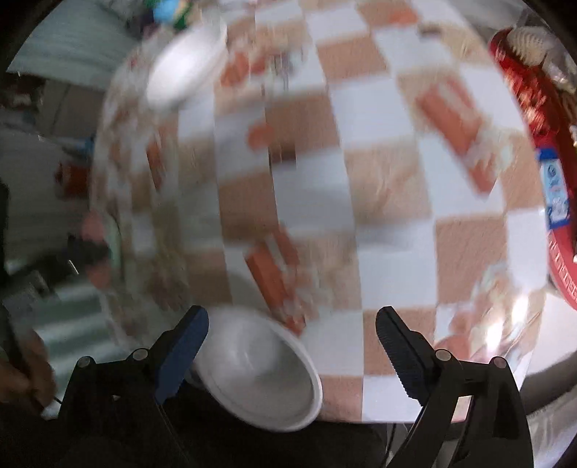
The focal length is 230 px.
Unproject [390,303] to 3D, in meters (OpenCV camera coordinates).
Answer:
(0.078, 0.052, 0.153)

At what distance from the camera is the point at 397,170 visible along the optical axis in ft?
0.484

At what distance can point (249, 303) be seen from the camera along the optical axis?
20.2cm

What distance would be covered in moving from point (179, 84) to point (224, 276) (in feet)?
0.867

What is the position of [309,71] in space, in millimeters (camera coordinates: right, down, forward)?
(19, -153, 171)

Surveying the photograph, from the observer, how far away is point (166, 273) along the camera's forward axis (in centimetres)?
25.1

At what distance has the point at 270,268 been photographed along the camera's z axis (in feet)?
0.630

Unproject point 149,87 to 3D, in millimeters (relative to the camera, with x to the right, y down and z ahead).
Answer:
(-183, -197, 207)

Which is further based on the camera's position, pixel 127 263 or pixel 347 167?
pixel 127 263

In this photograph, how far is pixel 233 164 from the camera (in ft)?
0.671

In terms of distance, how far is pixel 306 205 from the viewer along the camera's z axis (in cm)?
17.8

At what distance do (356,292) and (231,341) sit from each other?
13.2 centimetres

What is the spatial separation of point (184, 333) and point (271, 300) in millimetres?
118

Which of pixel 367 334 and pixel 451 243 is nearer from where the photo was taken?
pixel 451 243

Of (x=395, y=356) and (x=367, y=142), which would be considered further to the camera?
(x=367, y=142)

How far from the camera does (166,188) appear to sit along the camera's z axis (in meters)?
0.248

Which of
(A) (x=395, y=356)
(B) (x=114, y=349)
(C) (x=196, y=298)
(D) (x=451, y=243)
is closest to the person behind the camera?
(A) (x=395, y=356)

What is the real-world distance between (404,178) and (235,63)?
0.742 ft

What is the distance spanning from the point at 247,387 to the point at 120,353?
0.397m

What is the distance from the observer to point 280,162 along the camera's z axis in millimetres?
185

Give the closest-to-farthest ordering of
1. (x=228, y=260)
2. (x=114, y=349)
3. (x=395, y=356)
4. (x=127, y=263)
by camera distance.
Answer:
(x=395, y=356), (x=228, y=260), (x=127, y=263), (x=114, y=349)

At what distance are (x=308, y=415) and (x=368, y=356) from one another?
0.072 m

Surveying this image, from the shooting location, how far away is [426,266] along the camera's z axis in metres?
0.140
